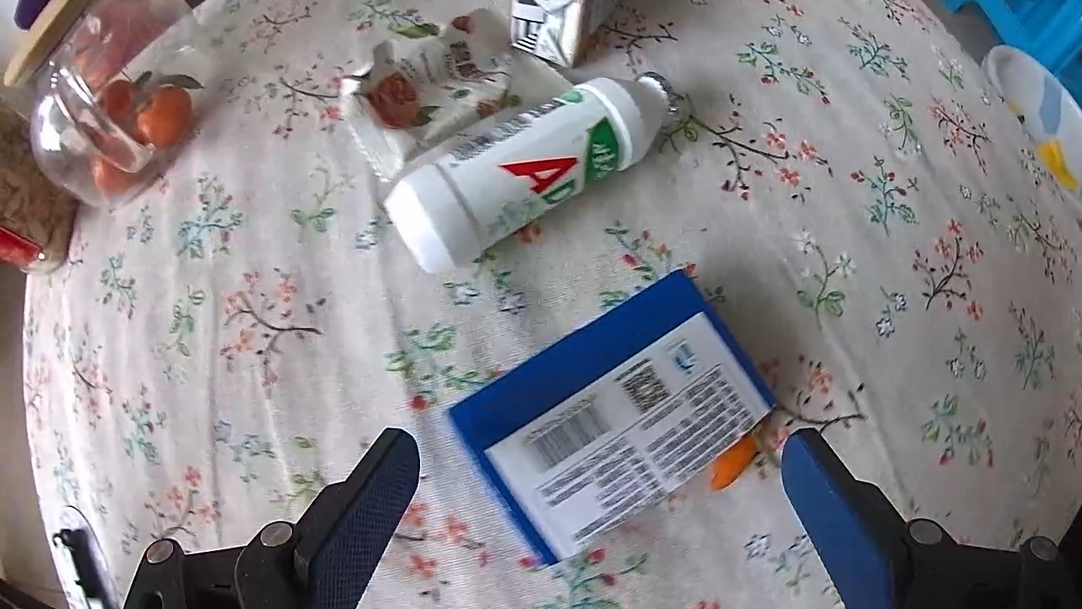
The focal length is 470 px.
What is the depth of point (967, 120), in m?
0.225
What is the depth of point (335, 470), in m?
0.149
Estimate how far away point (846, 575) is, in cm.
7.0
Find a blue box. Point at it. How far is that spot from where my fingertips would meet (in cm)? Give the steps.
Where the fingertips would meet: at (602, 425), depth ≈ 13.1 cm
Blue box: at (613, 420), depth ≈ 13.8 cm
Ahead = object depth − fingertip depth = 13.8 − 13.1 = 0.7 cm
Right of the fingertips ≈ 0.3 cm
Down from the fingertips ≈ 0.0 cm
Straight-line distance = √(ahead² + right² + down²) = √(0.7² + 0.3² + 0.0²) = 0.8 cm
